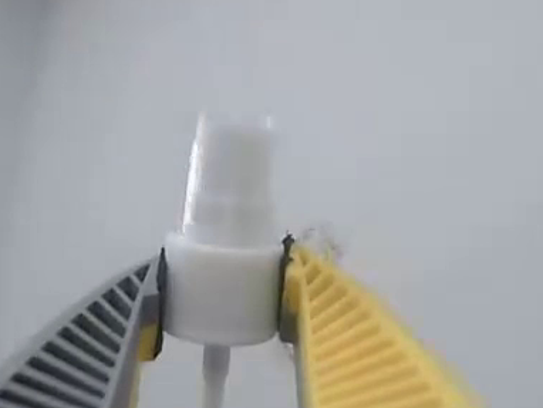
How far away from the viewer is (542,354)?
0.50 m

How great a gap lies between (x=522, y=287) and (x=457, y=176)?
0.359 ft

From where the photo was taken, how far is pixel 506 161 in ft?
1.78

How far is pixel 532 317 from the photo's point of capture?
1.672 feet

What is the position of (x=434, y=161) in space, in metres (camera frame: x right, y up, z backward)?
(0.148, 0.039, -0.594)

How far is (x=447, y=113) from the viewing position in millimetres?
591

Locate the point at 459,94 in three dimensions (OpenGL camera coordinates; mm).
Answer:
(169, 99, -583)

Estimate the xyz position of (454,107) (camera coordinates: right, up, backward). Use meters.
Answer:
(0.165, 0.087, -0.585)

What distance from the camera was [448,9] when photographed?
60.5cm

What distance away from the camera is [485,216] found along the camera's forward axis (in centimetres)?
55.0

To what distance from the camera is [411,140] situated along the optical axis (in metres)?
0.62

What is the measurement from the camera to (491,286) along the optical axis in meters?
0.54

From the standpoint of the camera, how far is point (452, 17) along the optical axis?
1.966ft
